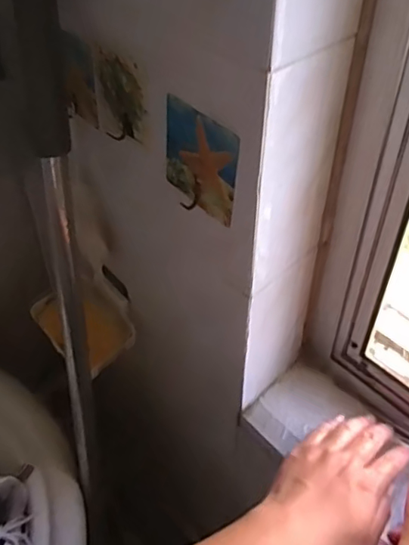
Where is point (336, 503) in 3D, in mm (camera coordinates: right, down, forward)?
(102, 173, 430)

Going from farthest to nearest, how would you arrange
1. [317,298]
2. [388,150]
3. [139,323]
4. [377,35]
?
[139,323] > [317,298] > [388,150] > [377,35]

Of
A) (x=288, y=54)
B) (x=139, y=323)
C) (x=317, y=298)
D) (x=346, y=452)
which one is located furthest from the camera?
(x=139, y=323)

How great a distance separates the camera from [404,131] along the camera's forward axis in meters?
0.36

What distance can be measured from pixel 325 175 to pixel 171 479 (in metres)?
0.44

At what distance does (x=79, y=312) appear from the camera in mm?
569

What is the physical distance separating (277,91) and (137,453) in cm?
51.9

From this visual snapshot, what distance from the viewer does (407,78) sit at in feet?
1.09

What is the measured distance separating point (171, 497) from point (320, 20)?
0.57 meters

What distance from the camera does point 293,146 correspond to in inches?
13.73

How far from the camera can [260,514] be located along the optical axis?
40.9 centimetres

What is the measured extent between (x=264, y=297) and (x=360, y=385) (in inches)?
7.14

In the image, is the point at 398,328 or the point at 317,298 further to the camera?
the point at 398,328

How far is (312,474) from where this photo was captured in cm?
44.8

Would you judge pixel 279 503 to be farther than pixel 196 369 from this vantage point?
No

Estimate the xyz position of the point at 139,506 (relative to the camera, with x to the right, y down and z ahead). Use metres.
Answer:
(-0.077, 0.274, 0.677)

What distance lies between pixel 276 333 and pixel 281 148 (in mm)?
226

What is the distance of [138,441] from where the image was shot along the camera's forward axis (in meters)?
0.68

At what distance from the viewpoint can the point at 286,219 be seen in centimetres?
40.5

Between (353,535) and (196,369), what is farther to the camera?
(196,369)

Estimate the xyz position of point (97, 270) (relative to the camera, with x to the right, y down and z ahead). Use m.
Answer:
(-0.127, -0.007, 0.616)

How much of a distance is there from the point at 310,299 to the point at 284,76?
0.970 feet

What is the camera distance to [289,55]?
0.950ft
